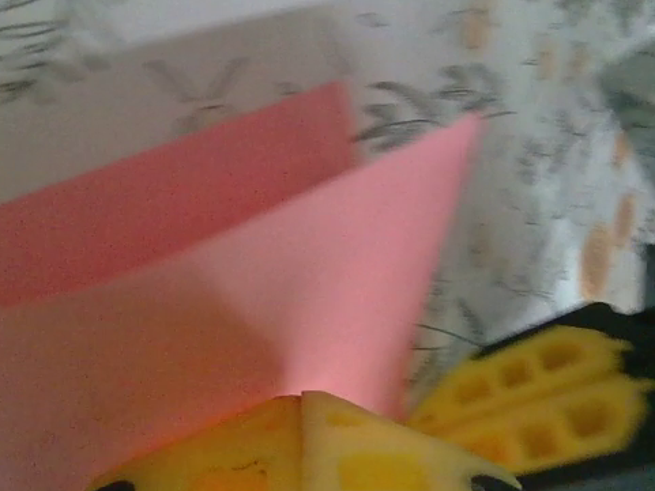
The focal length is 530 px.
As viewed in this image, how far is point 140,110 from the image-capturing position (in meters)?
0.080

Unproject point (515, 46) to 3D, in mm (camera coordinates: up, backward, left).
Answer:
(61, -165, -58)

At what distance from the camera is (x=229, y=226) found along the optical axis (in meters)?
0.096

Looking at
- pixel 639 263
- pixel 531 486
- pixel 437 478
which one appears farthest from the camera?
pixel 639 263

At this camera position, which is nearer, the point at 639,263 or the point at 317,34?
the point at 317,34

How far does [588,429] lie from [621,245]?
180 mm

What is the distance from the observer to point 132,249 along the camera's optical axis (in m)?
0.083

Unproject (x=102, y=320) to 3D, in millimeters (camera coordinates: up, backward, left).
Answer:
(-12, -81, 35)

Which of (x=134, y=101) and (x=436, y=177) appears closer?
(x=134, y=101)

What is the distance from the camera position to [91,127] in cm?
7.5

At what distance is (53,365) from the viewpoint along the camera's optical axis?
7.6 cm

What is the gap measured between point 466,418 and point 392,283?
0.038 meters

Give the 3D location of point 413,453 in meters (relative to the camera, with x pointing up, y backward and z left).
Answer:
(-0.027, -0.072, -0.011)

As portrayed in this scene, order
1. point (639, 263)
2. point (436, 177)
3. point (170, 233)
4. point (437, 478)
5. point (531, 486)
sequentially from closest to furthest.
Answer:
point (437, 478) → point (170, 233) → point (531, 486) → point (436, 177) → point (639, 263)

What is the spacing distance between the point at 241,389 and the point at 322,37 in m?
0.072

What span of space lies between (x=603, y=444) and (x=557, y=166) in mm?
117

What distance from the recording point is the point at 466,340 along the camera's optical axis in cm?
16.6

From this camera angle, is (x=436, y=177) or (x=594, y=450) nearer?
(x=594, y=450)

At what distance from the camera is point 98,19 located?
0.241ft

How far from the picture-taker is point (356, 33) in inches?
4.44

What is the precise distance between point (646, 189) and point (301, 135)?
25.2 cm

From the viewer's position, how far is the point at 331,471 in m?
0.067
